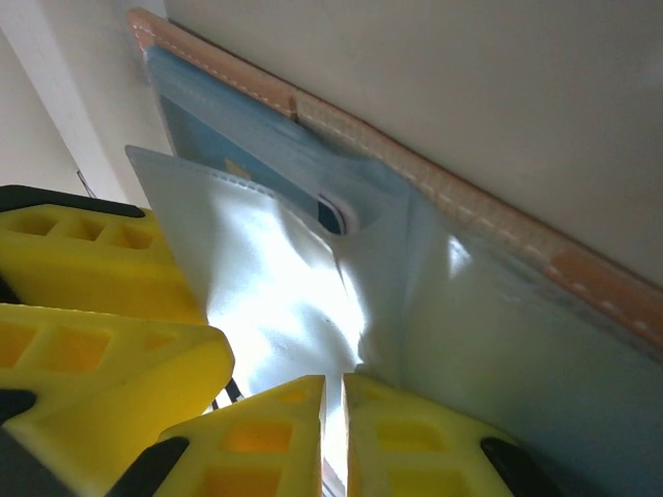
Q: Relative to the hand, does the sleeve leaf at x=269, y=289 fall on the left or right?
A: left
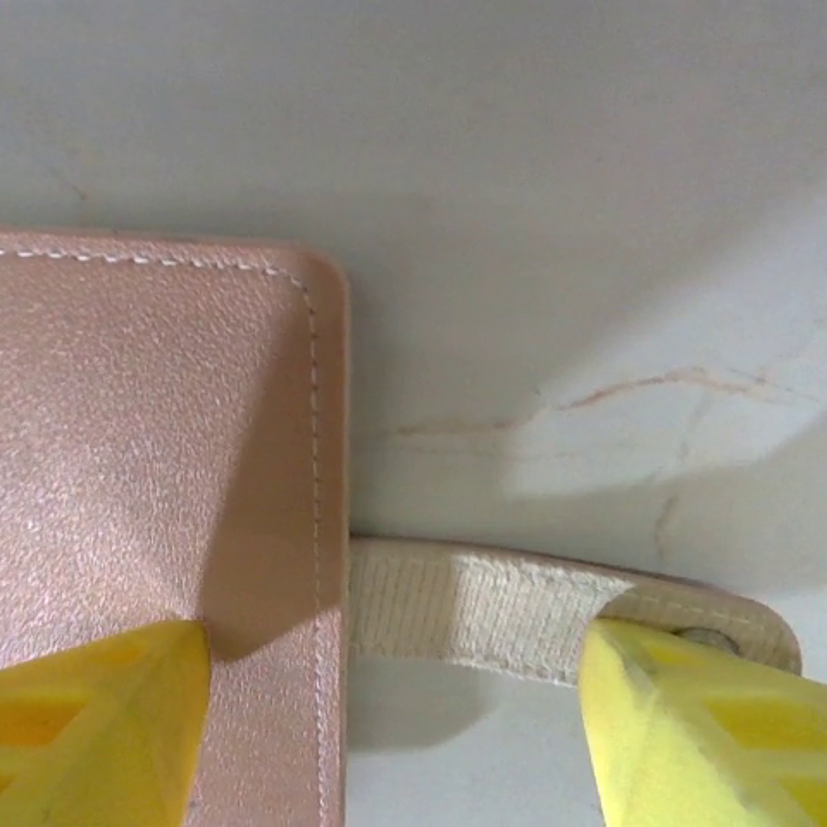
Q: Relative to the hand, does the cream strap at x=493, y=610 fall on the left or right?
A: right
